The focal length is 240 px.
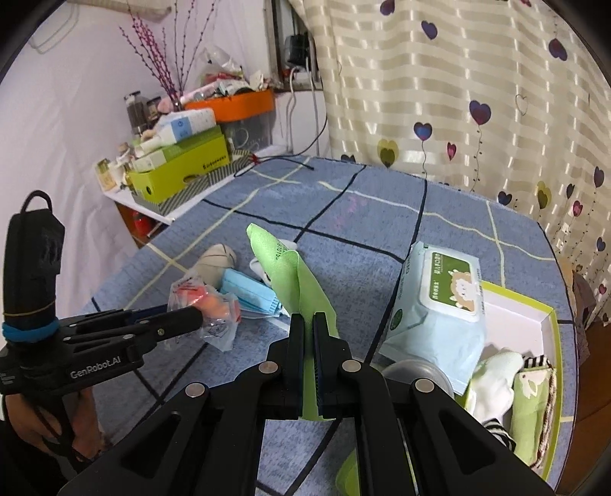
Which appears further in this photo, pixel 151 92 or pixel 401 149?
pixel 151 92

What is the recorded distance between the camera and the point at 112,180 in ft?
2.409

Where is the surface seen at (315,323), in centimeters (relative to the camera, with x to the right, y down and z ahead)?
(0.5, 3.0, 10.9)

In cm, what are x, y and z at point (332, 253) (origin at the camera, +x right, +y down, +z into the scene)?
(3.9, -0.8, 33.3)

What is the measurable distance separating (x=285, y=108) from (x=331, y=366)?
31.90 inches

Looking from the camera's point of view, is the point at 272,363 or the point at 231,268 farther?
the point at 231,268

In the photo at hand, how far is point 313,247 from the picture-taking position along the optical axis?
345 mm

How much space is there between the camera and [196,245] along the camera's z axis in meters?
0.373

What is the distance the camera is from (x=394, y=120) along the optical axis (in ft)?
1.543

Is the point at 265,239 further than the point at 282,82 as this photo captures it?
No

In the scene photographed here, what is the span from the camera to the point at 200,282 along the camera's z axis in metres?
0.177

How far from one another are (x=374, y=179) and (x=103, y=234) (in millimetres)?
1158

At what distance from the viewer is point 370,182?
0.488 meters

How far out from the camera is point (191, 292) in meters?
0.169

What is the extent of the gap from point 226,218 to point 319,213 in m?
0.175

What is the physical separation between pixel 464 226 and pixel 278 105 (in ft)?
2.215

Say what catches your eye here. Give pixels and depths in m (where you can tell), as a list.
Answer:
- wet-wipe pack (438,305): 0.176 m
- blue checked bedcover (382,213): 0.402 m
- green-rimmed box (550,324)

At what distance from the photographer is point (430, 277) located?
0.205m
